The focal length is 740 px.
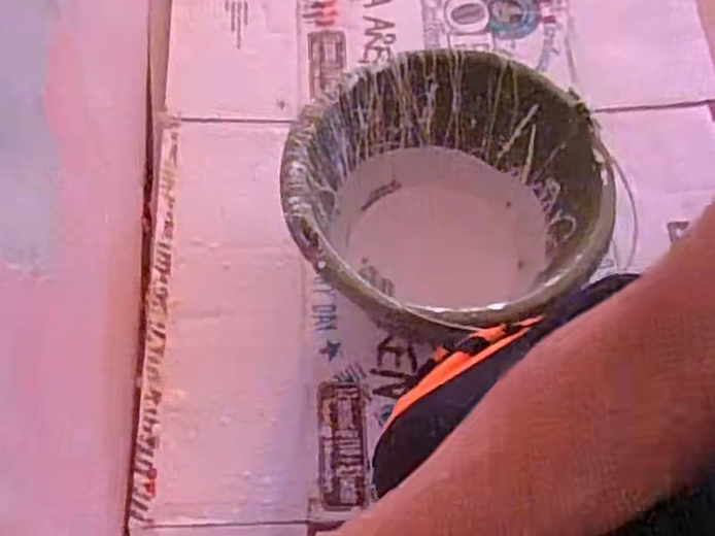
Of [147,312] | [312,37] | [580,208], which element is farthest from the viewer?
[312,37]

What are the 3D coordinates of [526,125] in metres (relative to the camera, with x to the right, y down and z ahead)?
(0.140, -0.118, 0.609)

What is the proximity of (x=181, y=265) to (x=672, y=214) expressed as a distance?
0.464 m

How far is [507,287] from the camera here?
26.48 inches

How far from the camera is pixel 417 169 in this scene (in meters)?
0.676

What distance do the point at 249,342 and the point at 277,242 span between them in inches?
4.03

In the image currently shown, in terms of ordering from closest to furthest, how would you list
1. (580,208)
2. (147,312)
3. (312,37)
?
(580,208)
(147,312)
(312,37)

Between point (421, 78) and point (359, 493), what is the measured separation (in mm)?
337

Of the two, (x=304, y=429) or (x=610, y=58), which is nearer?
(x=304, y=429)

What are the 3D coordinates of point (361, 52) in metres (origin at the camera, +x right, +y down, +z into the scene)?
(0.004, -0.230, 0.783)

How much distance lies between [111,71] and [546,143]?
15.90 inches

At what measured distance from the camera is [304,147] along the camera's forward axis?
543 mm

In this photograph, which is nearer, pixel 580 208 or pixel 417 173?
pixel 580 208

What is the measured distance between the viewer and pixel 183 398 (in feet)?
2.001

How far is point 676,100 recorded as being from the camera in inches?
29.82

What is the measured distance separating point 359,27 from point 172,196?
27.7 centimetres

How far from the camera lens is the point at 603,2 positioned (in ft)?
2.669

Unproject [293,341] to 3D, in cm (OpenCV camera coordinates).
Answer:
(-5.6, 6.4, 64.0)

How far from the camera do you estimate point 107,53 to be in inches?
27.15

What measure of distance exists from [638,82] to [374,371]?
420mm

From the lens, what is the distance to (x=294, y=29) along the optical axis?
79.5 cm

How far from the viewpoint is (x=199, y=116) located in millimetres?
736

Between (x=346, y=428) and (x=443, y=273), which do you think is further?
(x=443, y=273)
